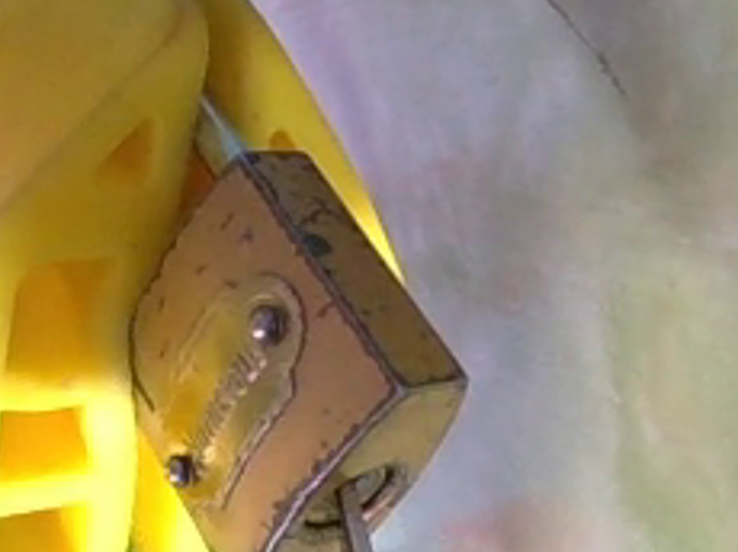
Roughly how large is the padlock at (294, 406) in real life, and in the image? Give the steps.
Physical size ≈ 2.9 cm
Endpoints: (173, 234), (375, 520)
Size in pixels = √((375 - 173)² + (520 - 234)²) = 350 px
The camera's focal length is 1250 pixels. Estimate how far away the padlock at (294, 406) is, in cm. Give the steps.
Depth = focal length · physical size / size in pixels = 1250 · 2.9 / 350 = 10.4 cm
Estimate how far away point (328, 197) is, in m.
0.099
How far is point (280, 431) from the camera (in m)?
0.095
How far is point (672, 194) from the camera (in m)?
0.119
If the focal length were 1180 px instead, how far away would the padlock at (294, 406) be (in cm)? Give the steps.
Depth = focal length · physical size / size in pixels = 1180 · 2.9 / 350 = 9.8 cm
